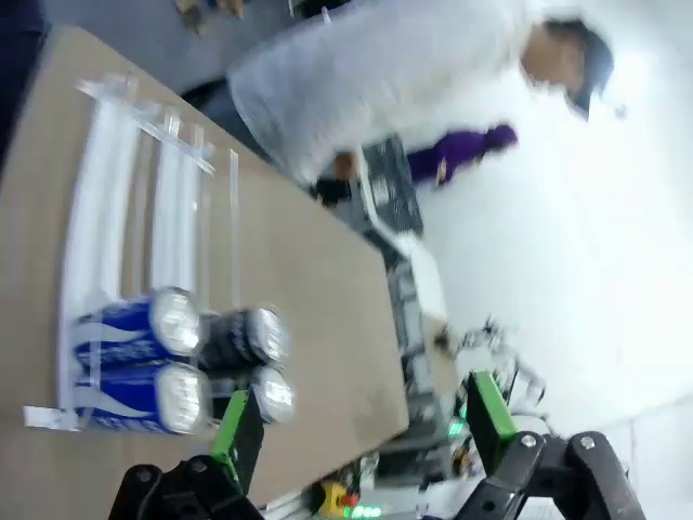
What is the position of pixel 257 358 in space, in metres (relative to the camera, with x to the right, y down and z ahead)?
(-0.090, 0.072, 0.350)

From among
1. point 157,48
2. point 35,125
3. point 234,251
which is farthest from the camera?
point 157,48

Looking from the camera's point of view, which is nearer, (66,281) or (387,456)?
(66,281)

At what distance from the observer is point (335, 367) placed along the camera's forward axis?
82.0cm

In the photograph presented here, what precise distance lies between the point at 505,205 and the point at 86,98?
415.2cm

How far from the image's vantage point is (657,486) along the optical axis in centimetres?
254.7

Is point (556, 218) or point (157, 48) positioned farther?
point (556, 218)

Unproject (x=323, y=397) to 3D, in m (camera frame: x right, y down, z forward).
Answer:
(-0.061, 0.226, 0.735)

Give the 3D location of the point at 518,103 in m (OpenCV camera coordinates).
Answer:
(1.939, -2.097, 4.044)

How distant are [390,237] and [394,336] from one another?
1.774 feet

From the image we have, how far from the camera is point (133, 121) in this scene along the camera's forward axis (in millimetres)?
419

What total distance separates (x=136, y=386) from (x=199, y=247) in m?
0.300

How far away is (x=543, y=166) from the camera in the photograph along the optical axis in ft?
12.519

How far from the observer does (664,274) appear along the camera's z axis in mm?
2988

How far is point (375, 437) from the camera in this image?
932 mm

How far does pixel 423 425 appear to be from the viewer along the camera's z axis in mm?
2841

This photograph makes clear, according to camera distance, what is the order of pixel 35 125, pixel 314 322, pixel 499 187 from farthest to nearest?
pixel 499 187
pixel 314 322
pixel 35 125

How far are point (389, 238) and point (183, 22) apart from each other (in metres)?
1.842

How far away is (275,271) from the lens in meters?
0.681

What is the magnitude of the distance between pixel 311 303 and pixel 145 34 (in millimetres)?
1830

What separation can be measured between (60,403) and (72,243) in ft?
0.503

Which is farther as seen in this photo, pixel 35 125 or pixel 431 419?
pixel 431 419

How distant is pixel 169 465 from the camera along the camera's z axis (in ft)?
1.186
